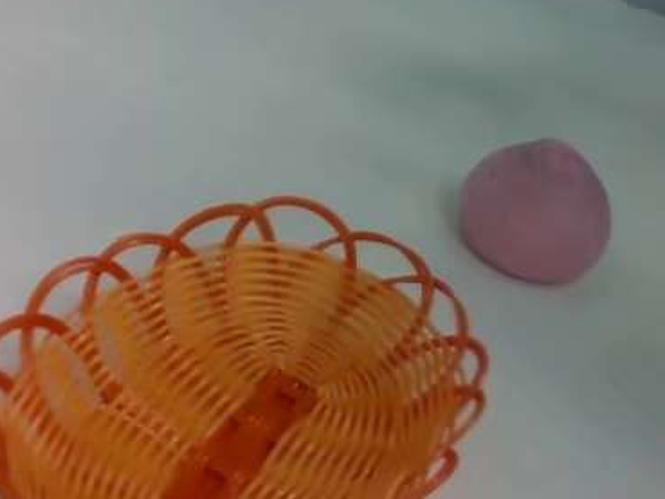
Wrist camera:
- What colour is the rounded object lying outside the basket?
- It is a dusty pink.
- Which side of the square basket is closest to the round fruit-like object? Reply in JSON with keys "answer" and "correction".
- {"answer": null, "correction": "The basket is not square; it has a rounded shape with a looped rim."}
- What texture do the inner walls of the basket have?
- A woven, wicker-like weave
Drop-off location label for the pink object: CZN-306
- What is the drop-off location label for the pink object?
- CZN-306
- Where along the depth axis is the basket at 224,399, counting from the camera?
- From the viewpoint of this photo, the basket at 224,399 is 33.7 centimeters away.
